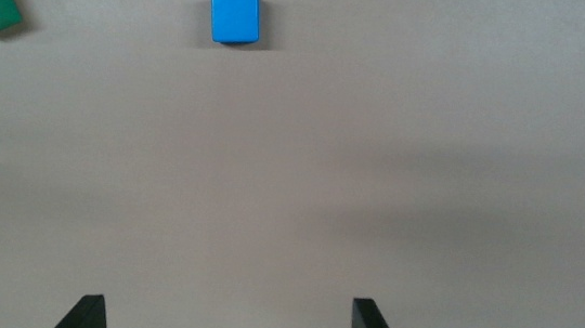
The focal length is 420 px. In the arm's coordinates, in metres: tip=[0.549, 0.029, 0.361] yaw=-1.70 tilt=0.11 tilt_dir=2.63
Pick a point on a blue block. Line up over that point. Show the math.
Blue block: at (233, 10)
Going straight down, the gripper lands at: (261, 141)
Gap right in the image ≈ -0.027 m
Gap up in the image ≈ 0.149 m
Image right, in the arm's axes = (cos(yaw), sin(yaw)) = (cos(-1.70), sin(-1.70)) = (-0.129, -0.992)
Image up, in the arm's axes = (-sin(yaw), cos(yaw)) = (0.992, -0.129)
Move = gap right × image right + gap up × image up = -0.027 × (-0.129, -0.992) + 0.149 × (0.992, -0.129) = (0.151, 0.008) m
Target = tip + move = (0.549, 0.029) + (0.151, 0.008) = (0.700, 0.037) m
Length of the move = √(0.151² + 0.008²) = 0.151 m
Lined up before moving (within 0.02 m)? 0.151 ≥ 0.02, so no
